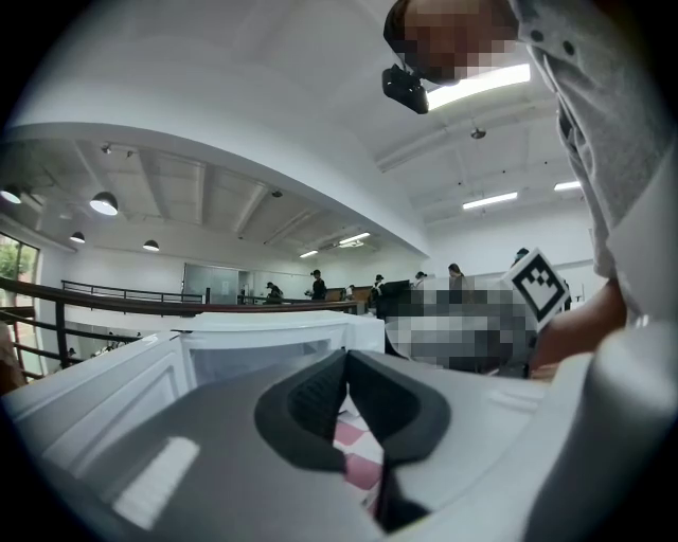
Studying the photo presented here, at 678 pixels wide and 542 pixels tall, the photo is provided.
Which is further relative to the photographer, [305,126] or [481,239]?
[481,239]

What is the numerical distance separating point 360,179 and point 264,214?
11.680 feet

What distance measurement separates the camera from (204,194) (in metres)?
3.267

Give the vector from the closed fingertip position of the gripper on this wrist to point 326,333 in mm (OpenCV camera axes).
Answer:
(-39, 87, 224)

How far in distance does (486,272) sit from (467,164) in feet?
9.621

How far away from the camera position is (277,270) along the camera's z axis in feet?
19.804

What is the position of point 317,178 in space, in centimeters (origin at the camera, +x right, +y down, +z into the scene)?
(-26.1, -100.8, 159.8)

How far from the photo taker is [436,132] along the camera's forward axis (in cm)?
188.2

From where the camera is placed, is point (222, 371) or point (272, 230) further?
point (272, 230)

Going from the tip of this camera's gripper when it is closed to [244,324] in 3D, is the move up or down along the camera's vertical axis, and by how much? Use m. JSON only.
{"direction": "down", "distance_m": 0.056}

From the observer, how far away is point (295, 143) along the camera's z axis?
1.422 m

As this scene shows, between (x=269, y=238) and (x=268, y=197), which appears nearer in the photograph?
(x=268, y=197)

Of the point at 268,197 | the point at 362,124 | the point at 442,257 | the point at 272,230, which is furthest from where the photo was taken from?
the point at 272,230

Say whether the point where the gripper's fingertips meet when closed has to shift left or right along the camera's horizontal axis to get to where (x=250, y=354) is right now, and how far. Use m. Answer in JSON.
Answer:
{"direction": "left", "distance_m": 0.307}

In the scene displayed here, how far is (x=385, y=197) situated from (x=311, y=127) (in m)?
1.710

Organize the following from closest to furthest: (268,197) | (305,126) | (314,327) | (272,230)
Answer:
(314,327)
(305,126)
(268,197)
(272,230)

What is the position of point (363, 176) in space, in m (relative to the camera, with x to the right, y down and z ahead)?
(0.363, -1.501, 2.319)

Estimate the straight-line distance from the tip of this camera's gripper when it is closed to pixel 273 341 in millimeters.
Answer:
226

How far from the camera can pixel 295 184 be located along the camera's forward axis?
145.0 centimetres

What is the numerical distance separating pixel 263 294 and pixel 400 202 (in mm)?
5420

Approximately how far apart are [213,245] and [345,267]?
508.7 cm

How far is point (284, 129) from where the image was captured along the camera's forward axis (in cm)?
133.0

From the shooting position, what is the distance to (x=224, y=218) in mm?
4566

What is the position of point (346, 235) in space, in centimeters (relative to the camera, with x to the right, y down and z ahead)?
(20.2, -119.7, 542.8)

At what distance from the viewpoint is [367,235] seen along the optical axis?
4918mm

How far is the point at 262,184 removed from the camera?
3.150 metres

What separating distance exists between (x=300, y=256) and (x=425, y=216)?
16.783 feet
